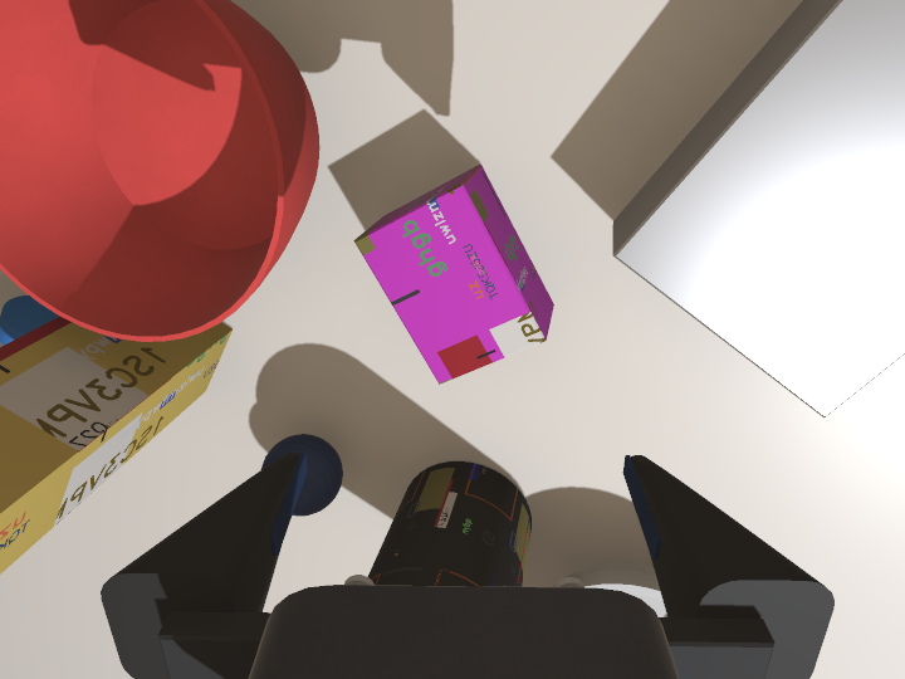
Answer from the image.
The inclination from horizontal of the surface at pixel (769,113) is 0°.
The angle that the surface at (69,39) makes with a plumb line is 16°.
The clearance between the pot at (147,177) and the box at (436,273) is 0.02 meters.
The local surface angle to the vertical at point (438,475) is 0°.
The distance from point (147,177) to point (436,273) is 0.15 meters.
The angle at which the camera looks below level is 63°.
